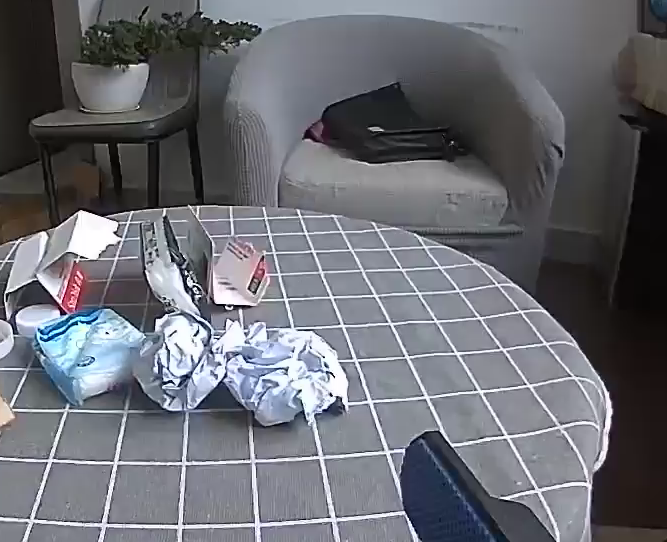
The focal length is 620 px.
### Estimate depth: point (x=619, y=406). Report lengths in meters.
The camera is 1.19 m from point (x=619, y=406).

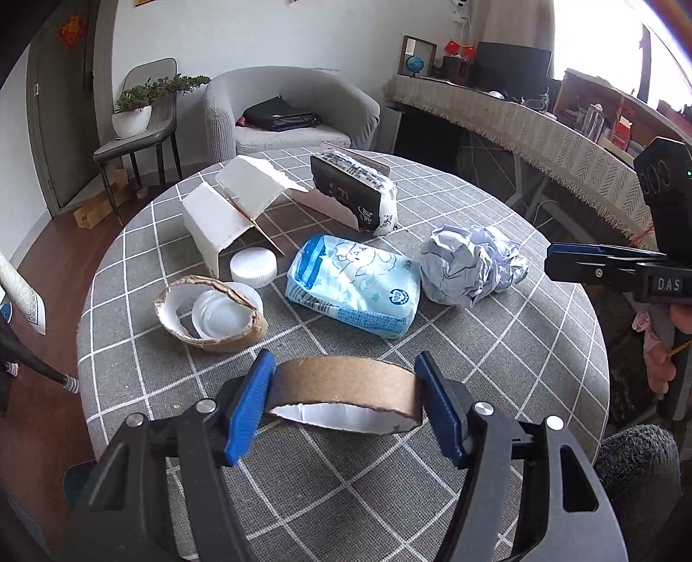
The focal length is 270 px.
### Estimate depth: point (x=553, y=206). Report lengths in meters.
The camera is 0.81 m from point (x=553, y=206).

